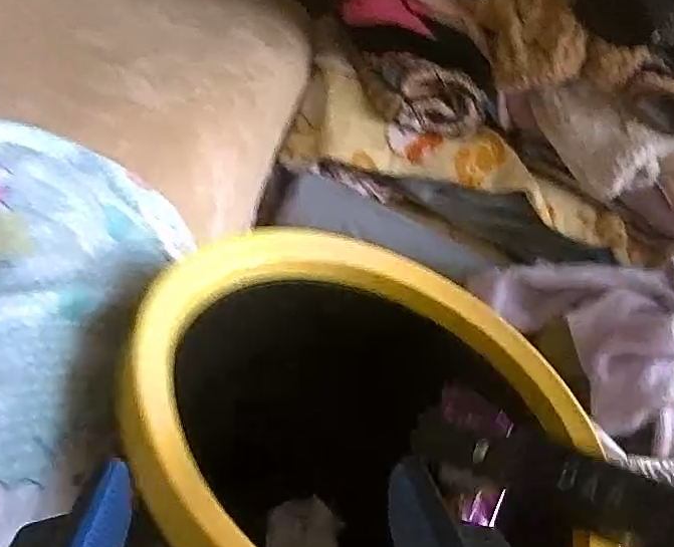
Tell me the distance between the camera and the yellow-rimmed black trash bin at <166, 463>. If it isn't there, say 'NOT_FOUND'. Answer: approximately 20 centimeters
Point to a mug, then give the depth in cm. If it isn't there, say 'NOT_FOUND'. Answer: NOT_FOUND
How far does the spot at pixel <441, 16> lie from the point of view of this shot? Answer: approximately 97 centimeters
